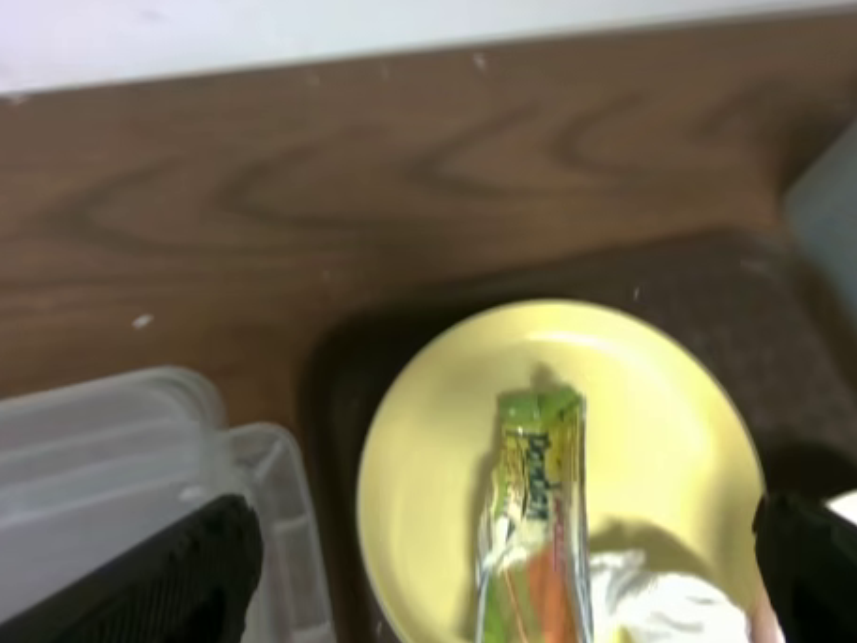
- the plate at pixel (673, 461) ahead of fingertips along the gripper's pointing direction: 17 centimetres
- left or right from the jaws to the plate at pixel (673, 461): Right
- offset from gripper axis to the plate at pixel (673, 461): 8 centimetres right and 13 centimetres down
